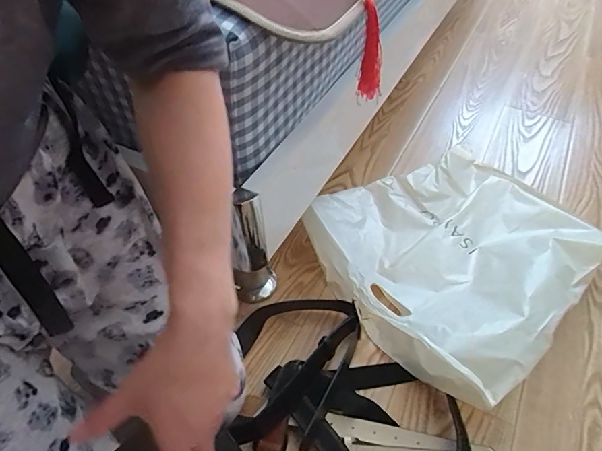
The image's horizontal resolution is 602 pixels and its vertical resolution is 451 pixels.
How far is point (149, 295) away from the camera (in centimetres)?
49.8

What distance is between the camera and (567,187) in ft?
3.166

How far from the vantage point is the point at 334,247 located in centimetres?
72.6

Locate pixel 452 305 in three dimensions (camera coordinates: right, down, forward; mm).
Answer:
(235, 125, 656)

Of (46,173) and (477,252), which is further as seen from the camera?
(477,252)

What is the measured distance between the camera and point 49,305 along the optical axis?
1.411 feet

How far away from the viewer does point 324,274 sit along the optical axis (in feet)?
2.513

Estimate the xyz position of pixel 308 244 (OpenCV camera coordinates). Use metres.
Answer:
(0.015, 0.037, 0.821)

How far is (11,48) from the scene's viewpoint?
0.254 m

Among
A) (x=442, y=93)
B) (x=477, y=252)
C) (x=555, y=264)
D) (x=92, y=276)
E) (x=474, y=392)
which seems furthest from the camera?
(x=442, y=93)

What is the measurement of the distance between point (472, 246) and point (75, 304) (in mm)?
636

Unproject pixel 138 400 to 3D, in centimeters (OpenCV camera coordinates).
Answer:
(-12.4, 13.5, 33.4)

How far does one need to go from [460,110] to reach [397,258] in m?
0.605

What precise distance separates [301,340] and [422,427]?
0.223 m

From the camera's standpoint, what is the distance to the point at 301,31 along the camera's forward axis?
422 millimetres

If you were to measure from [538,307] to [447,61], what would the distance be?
911 millimetres

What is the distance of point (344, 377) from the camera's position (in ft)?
2.083

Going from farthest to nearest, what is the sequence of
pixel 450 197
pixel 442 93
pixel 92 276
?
1. pixel 442 93
2. pixel 450 197
3. pixel 92 276

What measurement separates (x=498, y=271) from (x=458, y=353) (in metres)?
0.213

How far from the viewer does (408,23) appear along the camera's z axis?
144.3 centimetres

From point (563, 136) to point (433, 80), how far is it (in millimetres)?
380

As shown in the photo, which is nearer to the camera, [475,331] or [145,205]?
[145,205]

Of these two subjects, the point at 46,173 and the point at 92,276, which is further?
the point at 92,276
